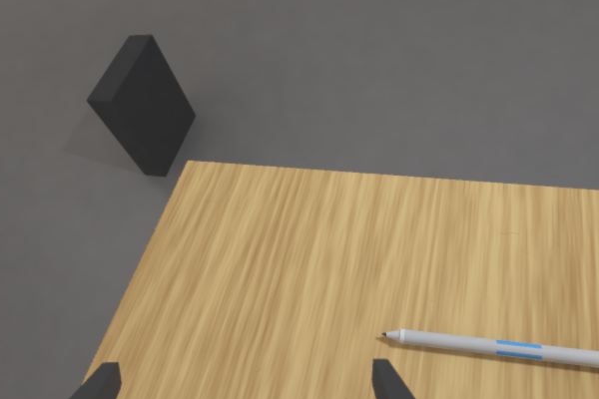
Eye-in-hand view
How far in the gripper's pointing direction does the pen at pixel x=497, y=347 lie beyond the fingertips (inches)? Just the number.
3.1
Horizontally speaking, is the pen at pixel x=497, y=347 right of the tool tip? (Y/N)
Y.
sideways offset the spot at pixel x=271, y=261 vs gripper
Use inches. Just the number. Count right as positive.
+0.2
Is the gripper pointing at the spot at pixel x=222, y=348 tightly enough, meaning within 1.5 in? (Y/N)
N.
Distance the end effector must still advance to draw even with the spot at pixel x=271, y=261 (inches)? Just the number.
6.0
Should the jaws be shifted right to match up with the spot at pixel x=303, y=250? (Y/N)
Y.
